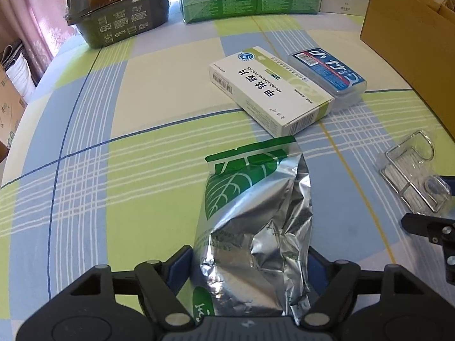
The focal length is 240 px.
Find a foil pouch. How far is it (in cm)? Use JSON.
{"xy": [251, 245], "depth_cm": 12.8}
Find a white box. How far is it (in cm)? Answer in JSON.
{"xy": [281, 99], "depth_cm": 20.5}
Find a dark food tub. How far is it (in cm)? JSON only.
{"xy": [106, 17], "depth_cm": 26.2}
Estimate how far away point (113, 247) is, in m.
0.166
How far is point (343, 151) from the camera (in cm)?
21.0
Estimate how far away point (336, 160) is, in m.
0.204
